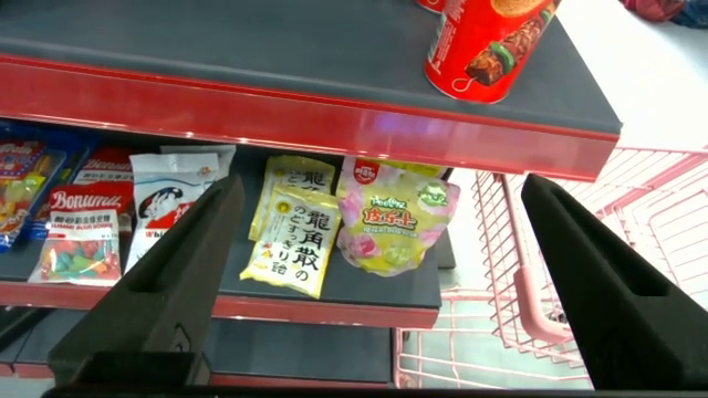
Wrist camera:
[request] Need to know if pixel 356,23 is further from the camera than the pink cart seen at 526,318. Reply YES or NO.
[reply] NO.
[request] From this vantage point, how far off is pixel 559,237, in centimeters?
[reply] 10.6 centimeters.
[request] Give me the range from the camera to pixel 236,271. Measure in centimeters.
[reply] 59.3 centimeters.
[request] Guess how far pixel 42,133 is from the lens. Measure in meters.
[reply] 0.655 meters.
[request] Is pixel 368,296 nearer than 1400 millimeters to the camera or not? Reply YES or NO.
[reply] YES.
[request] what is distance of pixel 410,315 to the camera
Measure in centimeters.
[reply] 61.3 centimeters.
